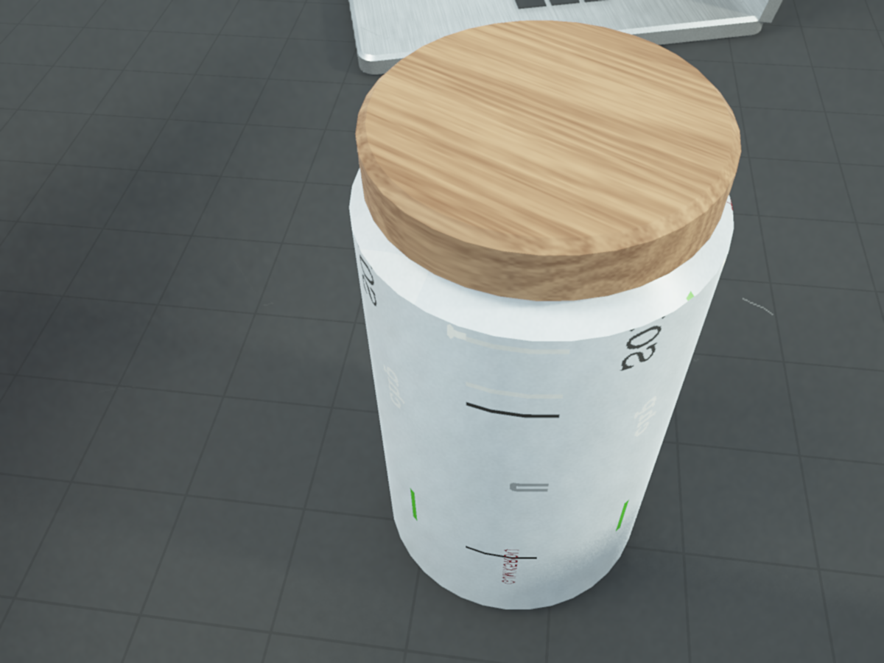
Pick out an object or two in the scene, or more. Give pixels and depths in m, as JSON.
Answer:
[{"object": "jar", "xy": [534, 290], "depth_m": 0.136}]

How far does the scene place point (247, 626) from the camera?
9.50 inches

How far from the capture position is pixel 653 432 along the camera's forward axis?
18.4cm

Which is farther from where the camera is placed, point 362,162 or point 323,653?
point 323,653

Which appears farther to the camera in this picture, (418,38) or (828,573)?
(418,38)

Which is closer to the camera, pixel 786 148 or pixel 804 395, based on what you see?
pixel 804 395

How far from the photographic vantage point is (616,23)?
0.436 m

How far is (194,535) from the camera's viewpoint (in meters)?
0.261

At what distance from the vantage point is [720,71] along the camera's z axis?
1.396 ft

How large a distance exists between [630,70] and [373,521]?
0.164m

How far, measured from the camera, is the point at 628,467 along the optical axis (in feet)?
0.616

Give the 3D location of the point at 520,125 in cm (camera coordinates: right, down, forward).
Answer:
(1.5, -3.8, 14.9)

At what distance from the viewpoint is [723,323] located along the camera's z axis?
313 millimetres

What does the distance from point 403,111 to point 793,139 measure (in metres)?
0.297

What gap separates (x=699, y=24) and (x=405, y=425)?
345 millimetres

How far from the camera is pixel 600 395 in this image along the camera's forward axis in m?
0.157

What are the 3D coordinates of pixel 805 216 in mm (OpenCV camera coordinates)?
(159, -50, 352)

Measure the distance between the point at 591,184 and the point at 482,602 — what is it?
14.4 centimetres
